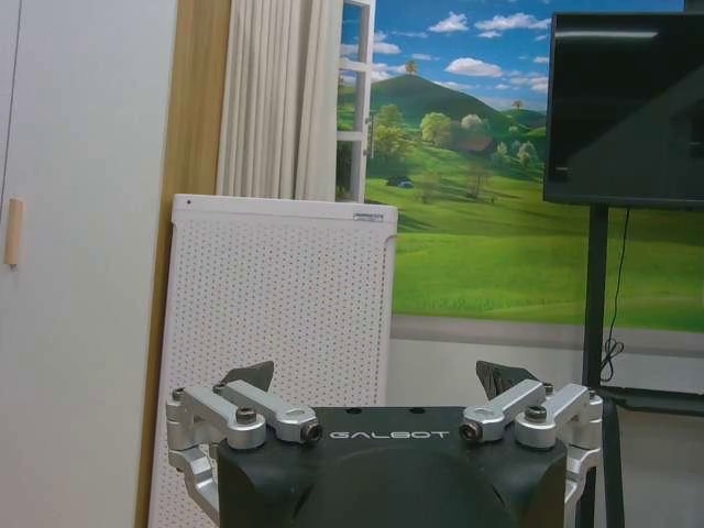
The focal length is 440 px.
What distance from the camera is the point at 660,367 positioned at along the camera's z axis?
4.745 feet

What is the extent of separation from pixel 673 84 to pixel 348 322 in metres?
1.160

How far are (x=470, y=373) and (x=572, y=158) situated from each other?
753mm

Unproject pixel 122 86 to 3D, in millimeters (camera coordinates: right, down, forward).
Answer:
(-564, -450, 1058)

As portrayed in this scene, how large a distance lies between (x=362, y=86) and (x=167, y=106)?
733 mm

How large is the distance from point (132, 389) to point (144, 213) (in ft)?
1.387

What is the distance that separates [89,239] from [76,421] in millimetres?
440

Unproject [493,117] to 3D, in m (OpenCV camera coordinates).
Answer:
(0.493, -0.534, 1.512)

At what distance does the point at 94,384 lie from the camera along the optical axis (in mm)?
1033

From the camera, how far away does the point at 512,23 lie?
152.3 centimetres

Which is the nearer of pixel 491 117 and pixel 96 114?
pixel 96 114

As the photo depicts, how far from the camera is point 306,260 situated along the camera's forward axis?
40.91 inches

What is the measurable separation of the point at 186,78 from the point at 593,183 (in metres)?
1.172

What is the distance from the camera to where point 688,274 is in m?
1.452

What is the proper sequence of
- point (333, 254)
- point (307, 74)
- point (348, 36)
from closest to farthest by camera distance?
1. point (333, 254)
2. point (307, 74)
3. point (348, 36)

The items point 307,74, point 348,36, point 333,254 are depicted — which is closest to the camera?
point 333,254

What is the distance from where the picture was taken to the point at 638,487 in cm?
143.8

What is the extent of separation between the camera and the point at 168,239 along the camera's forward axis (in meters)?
1.077

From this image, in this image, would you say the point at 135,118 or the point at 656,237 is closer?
the point at 135,118

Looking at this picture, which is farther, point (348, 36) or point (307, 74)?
point (348, 36)

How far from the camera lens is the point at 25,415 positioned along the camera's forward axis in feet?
3.398

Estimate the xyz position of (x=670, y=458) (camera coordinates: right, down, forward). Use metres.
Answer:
(1.064, 0.632, 1.435)

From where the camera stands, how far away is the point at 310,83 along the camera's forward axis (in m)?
1.419
